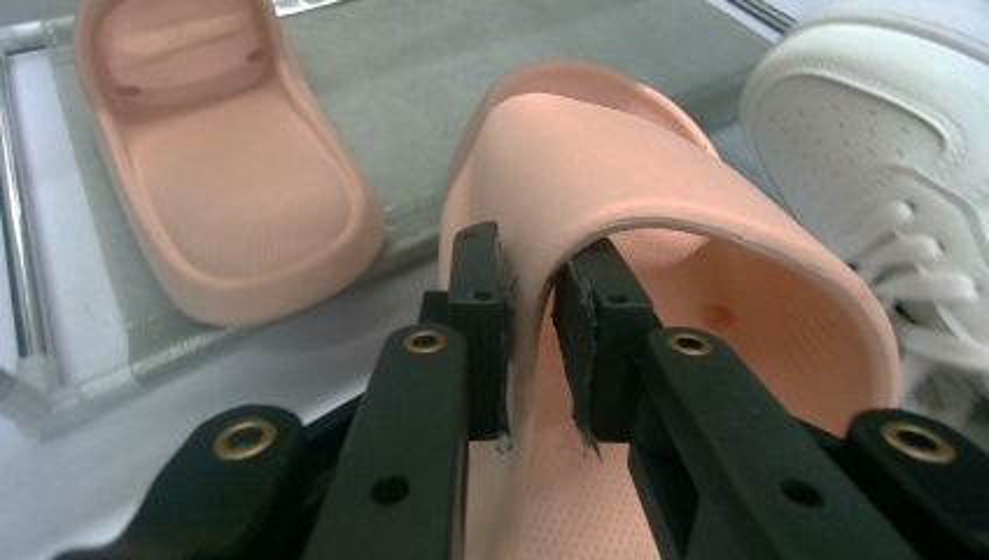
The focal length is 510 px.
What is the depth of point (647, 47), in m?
0.34
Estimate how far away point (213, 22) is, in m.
0.27
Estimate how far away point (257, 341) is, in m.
0.20
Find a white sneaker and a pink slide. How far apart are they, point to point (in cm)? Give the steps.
White sneaker: at (866, 96), depth ~ 17.4 cm
Pink slide: at (253, 211), depth ~ 19.3 cm
Difference in the image plane ~ 22.4 cm
Depth difference = 19.3 - 17.4 = 1.9 cm
Total distance = sqrt(difference in the image plane**2 + depth difference**2) = sqrt(22.4**2 + 1.9**2) = 22.5 cm
